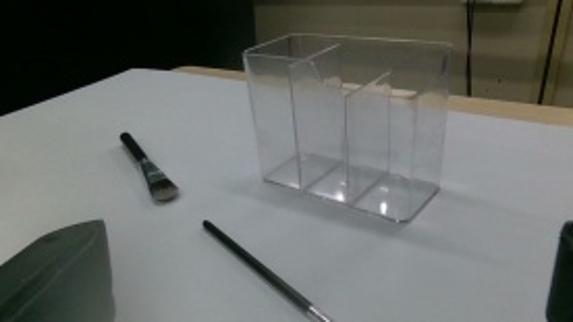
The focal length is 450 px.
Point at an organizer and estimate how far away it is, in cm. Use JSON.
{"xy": [347, 94], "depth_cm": 26.4}
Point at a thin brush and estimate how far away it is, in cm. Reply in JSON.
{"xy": [160, 188], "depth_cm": 34.6}
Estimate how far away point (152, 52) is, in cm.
114.4
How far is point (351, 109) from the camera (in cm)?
26.9
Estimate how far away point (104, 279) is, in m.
0.084
